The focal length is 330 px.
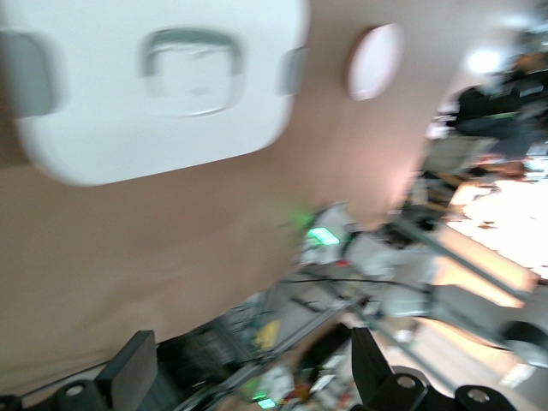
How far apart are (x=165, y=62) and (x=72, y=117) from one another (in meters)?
0.110

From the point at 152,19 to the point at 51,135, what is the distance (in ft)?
0.486

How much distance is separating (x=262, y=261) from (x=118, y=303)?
0.443m

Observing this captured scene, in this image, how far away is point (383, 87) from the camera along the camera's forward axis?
1.009 m

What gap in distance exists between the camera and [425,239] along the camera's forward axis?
5.215 feet

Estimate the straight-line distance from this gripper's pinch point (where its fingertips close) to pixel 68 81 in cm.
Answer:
28.5

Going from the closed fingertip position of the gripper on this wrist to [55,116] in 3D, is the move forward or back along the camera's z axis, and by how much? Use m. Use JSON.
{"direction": "forward", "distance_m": 0.139}

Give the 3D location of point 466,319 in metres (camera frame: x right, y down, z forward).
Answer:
(0.480, 0.280, 0.833)

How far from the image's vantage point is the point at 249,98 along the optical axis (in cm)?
45.5

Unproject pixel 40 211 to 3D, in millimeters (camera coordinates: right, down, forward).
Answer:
(-347, 3, 483)

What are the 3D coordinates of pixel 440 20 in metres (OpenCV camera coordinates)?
(0.525, -0.606, 1.054)

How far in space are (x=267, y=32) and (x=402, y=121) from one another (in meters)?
0.952

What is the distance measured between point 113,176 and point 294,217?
0.695 metres

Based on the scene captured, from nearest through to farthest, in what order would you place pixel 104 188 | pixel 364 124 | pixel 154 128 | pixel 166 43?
pixel 166 43 < pixel 154 128 < pixel 104 188 < pixel 364 124

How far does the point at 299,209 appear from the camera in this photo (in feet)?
3.350

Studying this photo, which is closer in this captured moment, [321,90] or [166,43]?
[166,43]

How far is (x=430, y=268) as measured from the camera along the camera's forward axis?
100.6cm

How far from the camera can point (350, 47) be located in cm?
79.9

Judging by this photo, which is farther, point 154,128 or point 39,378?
point 39,378

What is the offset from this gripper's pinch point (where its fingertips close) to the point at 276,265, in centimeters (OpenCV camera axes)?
(0.9, 12.5, 93.7)

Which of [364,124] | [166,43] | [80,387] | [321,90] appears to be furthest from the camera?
[364,124]

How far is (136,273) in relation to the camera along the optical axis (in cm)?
67.6

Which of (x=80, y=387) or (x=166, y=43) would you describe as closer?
(x=80, y=387)

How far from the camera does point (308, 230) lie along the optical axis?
1.143 meters

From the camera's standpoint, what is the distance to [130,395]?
4.87 inches

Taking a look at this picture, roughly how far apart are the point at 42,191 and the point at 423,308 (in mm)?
927

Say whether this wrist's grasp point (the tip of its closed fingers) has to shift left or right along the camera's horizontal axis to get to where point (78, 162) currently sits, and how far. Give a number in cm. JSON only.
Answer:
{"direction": "left", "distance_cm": 19.3}
